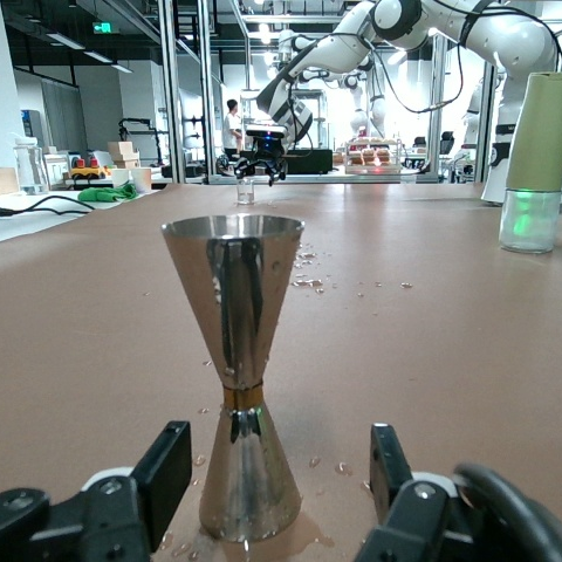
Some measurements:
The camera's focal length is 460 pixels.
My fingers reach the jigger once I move 1 cm to the left, 7 cm up and 3 cm back.
